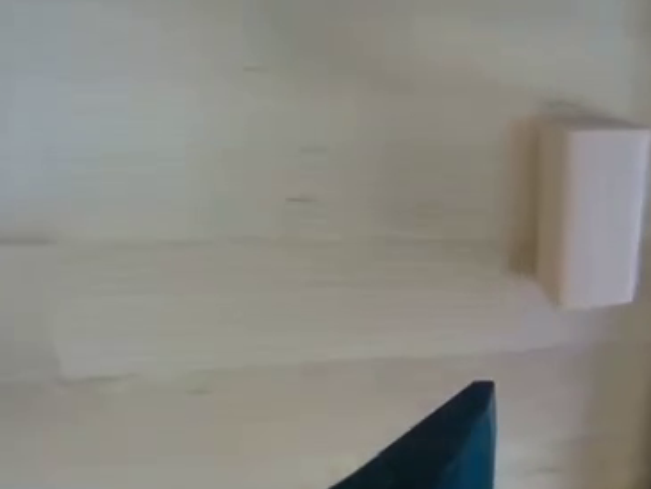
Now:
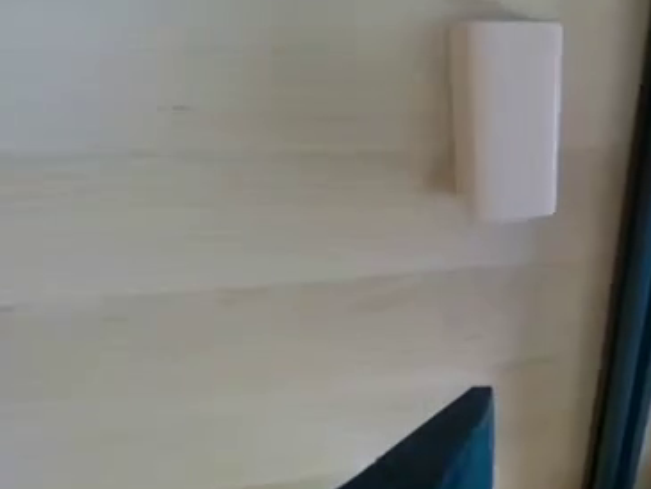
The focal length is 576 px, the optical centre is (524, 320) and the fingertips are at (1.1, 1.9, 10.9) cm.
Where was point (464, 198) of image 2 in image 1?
[545, 284]
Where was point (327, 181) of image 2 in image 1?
[419, 265]
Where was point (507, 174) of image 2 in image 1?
[591, 264]
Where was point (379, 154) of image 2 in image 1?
[468, 241]
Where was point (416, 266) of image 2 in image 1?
[493, 345]
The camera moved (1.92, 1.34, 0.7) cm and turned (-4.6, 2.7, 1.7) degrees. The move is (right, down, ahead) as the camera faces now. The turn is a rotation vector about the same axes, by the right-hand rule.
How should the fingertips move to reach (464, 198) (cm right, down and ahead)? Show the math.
In image 1: (545, 284)
Lens distortion: small
Without the rotation = (545, 284) rotated by (4.6, -2.7, -1.7) degrees = (516, 237)
Shift in x = 516 − 464 = 52 px
Pixels from centre = 516 − 524 = -8 px
Depth = (focal length × move right − pixels from centre × move ahead) / shift = (576 × 1.92 − (-8) × 0.7) / 52 = (1105.92 − (-5.6)) / 52 = 1111.52 / 52 = 21.4 cm
Right of the camera = (x − centre x) × depth / focal length = (464 − 524) × 21.4 / 576 = -2.2 cm
Down from the camera = (y − centre y) × depth / focal length = (198 − 320) × 21.4 / 576 = -4.5 cm
From the fingertips = (right, down, depth) − fingertips = (-2.2, -4.5, 21.4) − (1.1, 1.9, 10.9) = (-3.3, -6.4, 10.5) cm
Would closing now pinch that exact spot? no
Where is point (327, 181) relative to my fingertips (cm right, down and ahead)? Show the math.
In image 1: (419, 265)
Lens distortion: small
Without the rotation = (419, 265) rotated by (4.6, -2.7, -1.7) degrees = (387, 221)
Shift in x = 387 − 327 = 60 px
Pixels from centre = 387 − 524 = -137 px
Depth = (focal length × move right − pixels from centre × move ahead) / shift = (576 × 1.92 − (-137) × 0.7) / 60 = (1105.92 − (-95.9)) / 60 = 1201.82 / 60 = 20.0 cm
Right of the camera = (x − centre x) × depth / focal length = (327 − 524) × 20.0 / 576 = -6.8 cm
Down from the camera = (y − centre y) × depth / focal length = (181 − 320) × 20.0 / 576 = -4.8 cm
From the fingertips = (right, down, depth) − fingertips = (-6.8, -4.8, 20.0) − (1.1, 1.9, 10.9) = (-7.9, -6.7, 9.1) cm
Would closing now pinch that exact spot? no
